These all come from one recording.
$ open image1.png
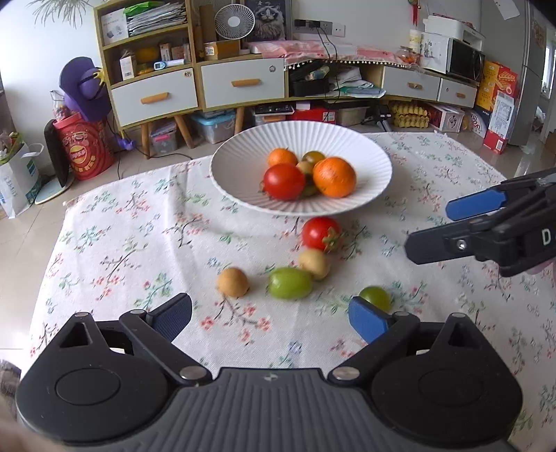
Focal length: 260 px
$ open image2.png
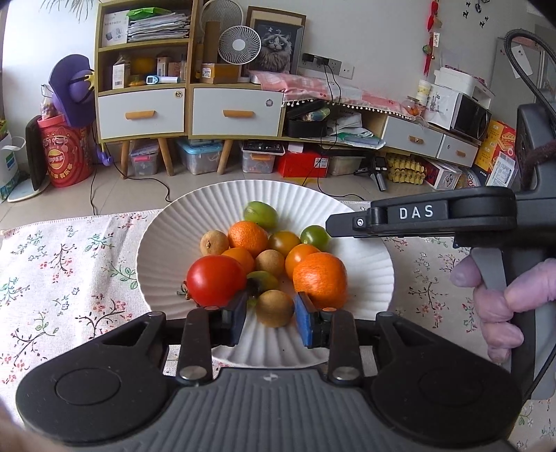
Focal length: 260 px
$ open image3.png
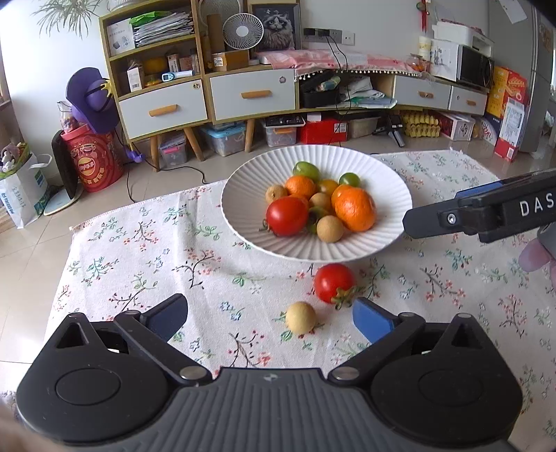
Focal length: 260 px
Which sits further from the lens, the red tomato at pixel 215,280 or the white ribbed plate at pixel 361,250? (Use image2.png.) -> The white ribbed plate
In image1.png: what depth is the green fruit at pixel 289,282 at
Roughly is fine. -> ~8 inches
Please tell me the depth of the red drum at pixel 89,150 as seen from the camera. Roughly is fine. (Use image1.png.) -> ~38 inches
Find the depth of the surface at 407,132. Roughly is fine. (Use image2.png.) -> ~45 inches
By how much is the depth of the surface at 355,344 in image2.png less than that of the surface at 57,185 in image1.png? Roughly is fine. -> 36 inches
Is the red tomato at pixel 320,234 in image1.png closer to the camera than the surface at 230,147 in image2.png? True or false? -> True
